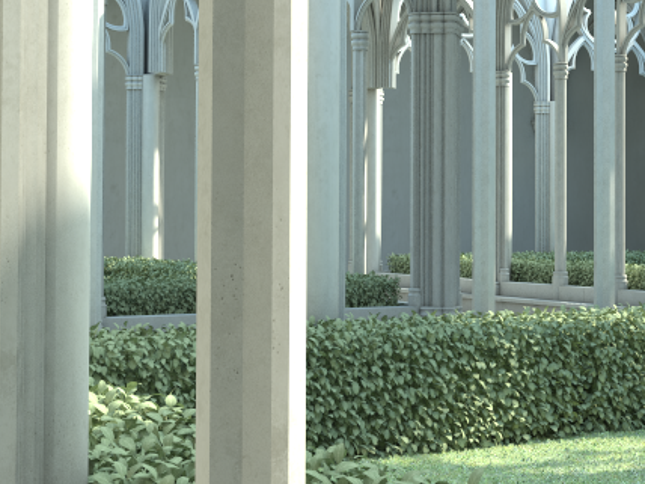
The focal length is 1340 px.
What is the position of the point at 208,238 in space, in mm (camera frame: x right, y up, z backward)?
(-194, 5, -2273)

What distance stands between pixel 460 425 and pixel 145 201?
14594 millimetres

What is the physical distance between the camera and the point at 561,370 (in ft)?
31.3

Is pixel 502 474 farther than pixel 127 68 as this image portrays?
No

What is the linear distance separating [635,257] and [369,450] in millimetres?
20164

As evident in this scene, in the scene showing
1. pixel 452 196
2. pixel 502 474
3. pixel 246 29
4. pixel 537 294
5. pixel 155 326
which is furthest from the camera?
pixel 537 294

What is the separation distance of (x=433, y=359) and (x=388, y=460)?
0.78m

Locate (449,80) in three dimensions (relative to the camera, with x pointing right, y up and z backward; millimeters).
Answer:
(1504, 1906, -15736)

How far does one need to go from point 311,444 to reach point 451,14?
27.6ft

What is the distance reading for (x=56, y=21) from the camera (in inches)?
146

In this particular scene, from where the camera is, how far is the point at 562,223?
2090 cm

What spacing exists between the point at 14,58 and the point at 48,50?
0.88ft

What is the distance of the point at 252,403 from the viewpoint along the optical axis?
2.26 metres

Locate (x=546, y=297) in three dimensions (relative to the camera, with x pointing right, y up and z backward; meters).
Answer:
(3.52, -0.87, -21.14)

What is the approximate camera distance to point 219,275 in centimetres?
227

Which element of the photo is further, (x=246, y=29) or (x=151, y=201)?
(x=151, y=201)

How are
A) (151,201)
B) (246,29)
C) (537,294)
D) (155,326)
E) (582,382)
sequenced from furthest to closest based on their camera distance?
(151,201)
(537,294)
(155,326)
(582,382)
(246,29)

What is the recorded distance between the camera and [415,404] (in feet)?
29.3

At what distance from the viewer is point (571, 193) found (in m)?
33.9

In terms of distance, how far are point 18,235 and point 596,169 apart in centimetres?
830

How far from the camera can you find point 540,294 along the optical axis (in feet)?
69.7

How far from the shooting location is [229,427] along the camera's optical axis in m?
2.27

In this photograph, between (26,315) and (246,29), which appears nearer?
(246,29)
